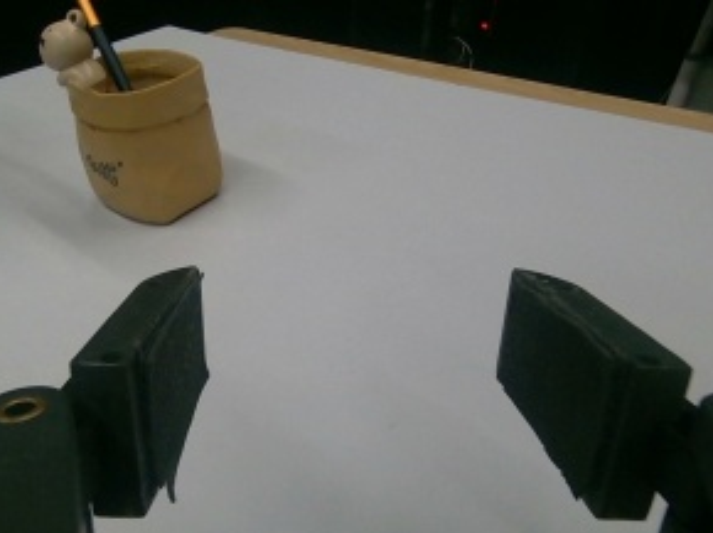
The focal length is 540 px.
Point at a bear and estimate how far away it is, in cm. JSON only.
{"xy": [70, 50], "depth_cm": 27.3}
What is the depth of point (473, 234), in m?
0.280
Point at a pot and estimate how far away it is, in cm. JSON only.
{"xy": [148, 136], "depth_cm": 27.5}
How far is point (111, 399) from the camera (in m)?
0.071
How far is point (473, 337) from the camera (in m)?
0.223
